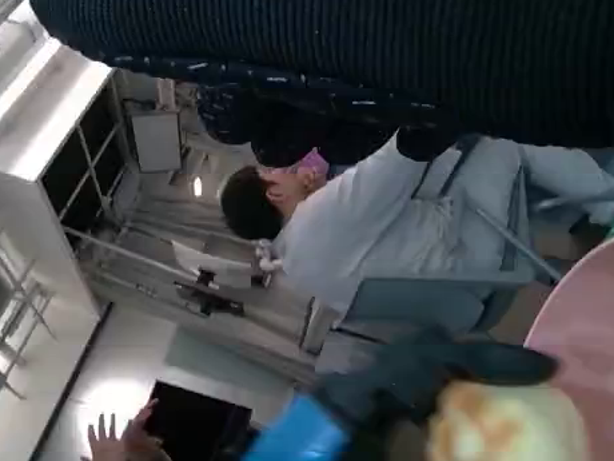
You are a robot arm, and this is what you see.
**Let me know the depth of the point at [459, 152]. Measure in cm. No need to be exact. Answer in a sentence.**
The estimated depth of the point at [459, 152] from the camera is 147 centimeters.

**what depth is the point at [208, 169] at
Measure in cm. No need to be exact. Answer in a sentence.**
The camera sees the point at [208, 169] at a depth of 559 centimeters.

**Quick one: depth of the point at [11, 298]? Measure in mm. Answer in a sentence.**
The point at [11, 298] lies at roughly 3909 millimeters from the camera.

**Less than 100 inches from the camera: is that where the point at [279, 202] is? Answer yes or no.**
Yes

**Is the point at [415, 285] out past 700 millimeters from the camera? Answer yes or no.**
Yes

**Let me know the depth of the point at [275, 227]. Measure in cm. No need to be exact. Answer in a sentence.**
In this image, the depth of the point at [275, 227] is roughly 161 centimeters.

